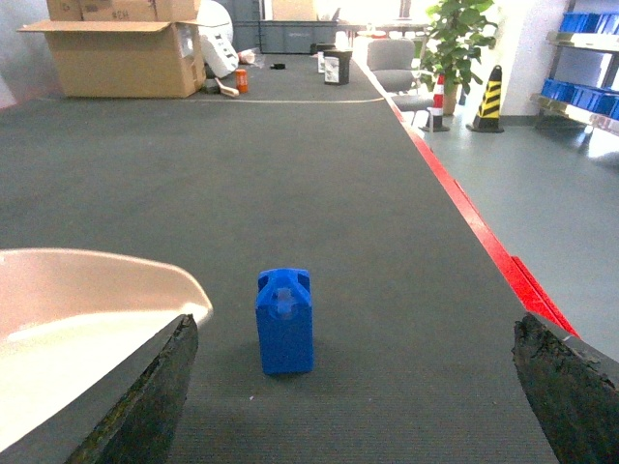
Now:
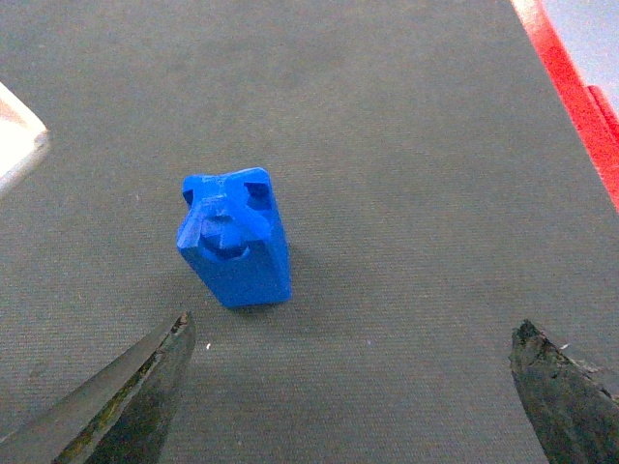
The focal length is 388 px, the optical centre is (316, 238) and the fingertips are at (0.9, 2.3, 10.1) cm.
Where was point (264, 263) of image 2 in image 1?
[304, 327]
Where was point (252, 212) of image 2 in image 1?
[302, 288]
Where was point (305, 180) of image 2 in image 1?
[322, 299]
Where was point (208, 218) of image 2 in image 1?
[277, 288]
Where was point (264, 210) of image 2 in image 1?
[307, 291]
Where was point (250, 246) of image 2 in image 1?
[300, 309]
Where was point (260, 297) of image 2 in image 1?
[293, 364]
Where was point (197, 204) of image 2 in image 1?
[271, 280]
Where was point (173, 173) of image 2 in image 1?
[229, 290]
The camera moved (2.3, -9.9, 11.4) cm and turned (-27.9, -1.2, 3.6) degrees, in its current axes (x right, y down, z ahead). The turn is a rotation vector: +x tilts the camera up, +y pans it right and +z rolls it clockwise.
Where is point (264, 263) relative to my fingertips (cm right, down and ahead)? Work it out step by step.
In image 1: (304, 327)
Lens distortion: small
Without the rotation = (304, 327) rotated by (27.9, 1.2, -3.6) degrees = (312, 135)
Shift in y = 135 - 263 = -128 px
Pixels from centre = 135 - 238 = -103 px
Depth = (focal length * move down - pixels from centre * move ahead) / shift = (388 * (-9.9) - (-103) * 11.4) / (-128) = (-3841.2 - (-1174.2)) / (-128) = -2667 / (-128) = 20.8 cm
Right of the camera = (x - centre x) * depth / focal length = (264 - 316) * 20.8 / 388 = -2.8 cm
Down from the camera = (y - centre y) * depth / focal length = (263 - 238) * 20.8 / 388 = 1.3 cm
Offset = (right, down, depth) - fingertips = (-2.8, 1.3, 20.8) - (0.9, 2.3, 10.1) = (-3.7, -1.0, 10.7) cm
Between the fingers? no
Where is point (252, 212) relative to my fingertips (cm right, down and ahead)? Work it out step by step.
In image 1: (302, 288)
Lens distortion: small
Without the rotation = (302, 288) rotated by (27.9, 1.2, -3.6) degrees = (307, 93)
Shift in y = 93 - 212 = -119 px
Pixels from centre = 93 - 238 = -145 px
Depth = (focal length * move down - pixels from centre * move ahead) / shift = (388 * (-9.9) - (-145) * 11.4) / (-119) = (-3841.2 - (-1653)) / (-119) = -2188.2 / (-119) = 18.4 cm
Right of the camera = (x - centre x) * depth / focal length = (252 - 316) * 18.4 / 388 = -3.0 cm
Down from the camera = (y - centre y) * depth / focal length = (212 - 238) * 18.4 / 388 = -1.2 cm
Offset = (right, down, depth) - fingertips = (-3.0, -1.2, 18.4) - (0.9, 2.3, 10.1) = (-3.9, -3.5, 8.3) cm
Between the fingers? no
